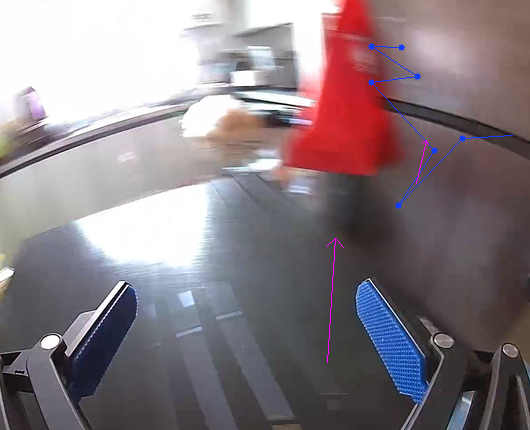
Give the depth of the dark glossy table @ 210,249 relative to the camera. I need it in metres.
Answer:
0.47 meters
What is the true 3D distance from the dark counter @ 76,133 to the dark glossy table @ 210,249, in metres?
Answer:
1.68 meters
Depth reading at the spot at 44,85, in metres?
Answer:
1.37 meters
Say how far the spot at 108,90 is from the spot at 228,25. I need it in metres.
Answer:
1.20 meters
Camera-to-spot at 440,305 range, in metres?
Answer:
0.84 meters
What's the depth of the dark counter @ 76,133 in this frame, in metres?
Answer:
1.49 meters
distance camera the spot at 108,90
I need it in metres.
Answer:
1.80 meters
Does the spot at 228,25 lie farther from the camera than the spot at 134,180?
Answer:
Yes
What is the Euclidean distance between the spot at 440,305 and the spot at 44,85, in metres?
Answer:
2.67 meters
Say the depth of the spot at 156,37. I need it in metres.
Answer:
1.81 meters
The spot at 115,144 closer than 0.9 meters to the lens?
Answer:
No
